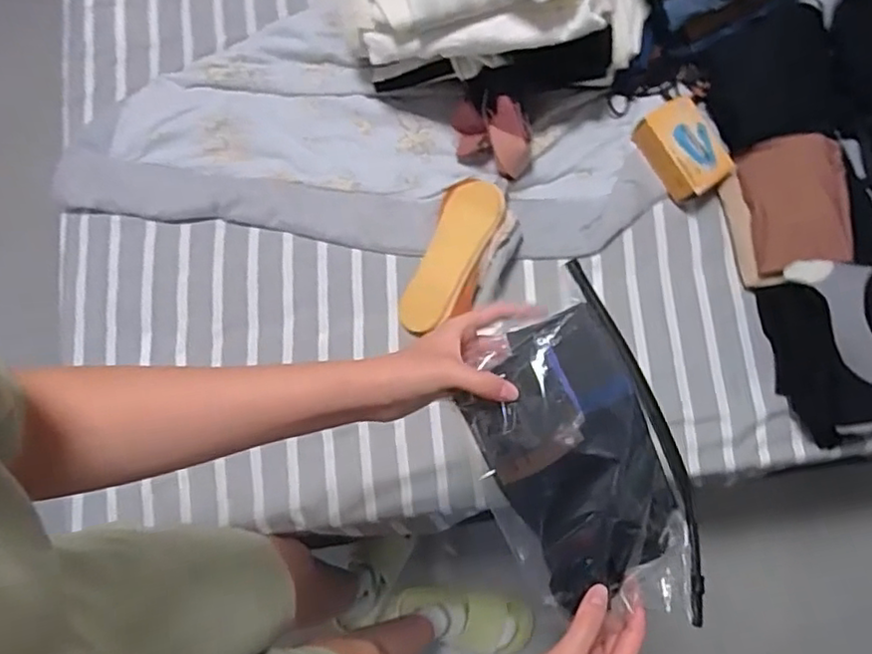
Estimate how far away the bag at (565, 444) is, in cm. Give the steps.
Endpoints: (553, 311), (699, 626)
True size ≈ 24.2 cm
Apparent size = sqrt((699 - 553)^2 + (626 - 311)^2) = 347 px
Focal length ≈ 640 px
Distance from the camera = focal length * true size / apparent size = 640 * 24.2 / 347 = 44.6 cm
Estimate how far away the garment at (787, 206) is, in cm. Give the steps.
Endpoints: (783, 136), (807, 260)
True size ≈ 15.5 cm
Apparent size = sqrt((807 - 783)^2 + (260 - 136)^2) = 126 px
Distance from the camera = focal length * true size / apparent size = 640 * 15.5 / 126 = 78.7 cm
